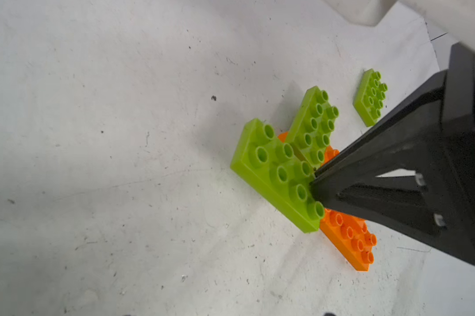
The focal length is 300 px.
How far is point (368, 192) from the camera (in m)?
0.159
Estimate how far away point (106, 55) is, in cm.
15.2
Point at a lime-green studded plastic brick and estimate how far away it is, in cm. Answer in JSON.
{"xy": [264, 162], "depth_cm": 16.1}
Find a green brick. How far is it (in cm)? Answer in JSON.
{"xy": [368, 104], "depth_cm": 31.4}
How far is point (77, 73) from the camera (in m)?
0.141
